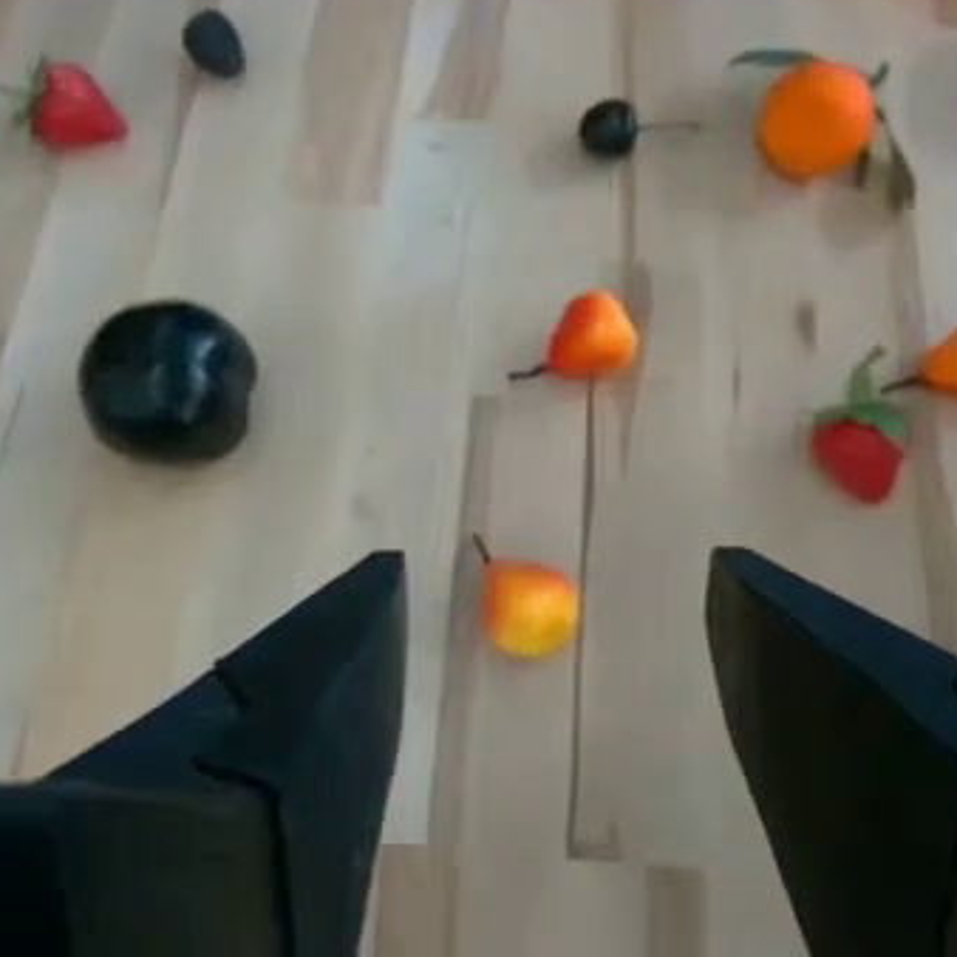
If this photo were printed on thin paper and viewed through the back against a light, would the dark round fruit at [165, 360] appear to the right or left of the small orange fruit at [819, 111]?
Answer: right
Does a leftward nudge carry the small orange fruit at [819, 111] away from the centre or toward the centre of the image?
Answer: toward the centre
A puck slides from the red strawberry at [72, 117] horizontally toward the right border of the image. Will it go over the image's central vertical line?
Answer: yes
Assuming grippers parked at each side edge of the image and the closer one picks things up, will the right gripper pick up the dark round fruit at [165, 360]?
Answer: no
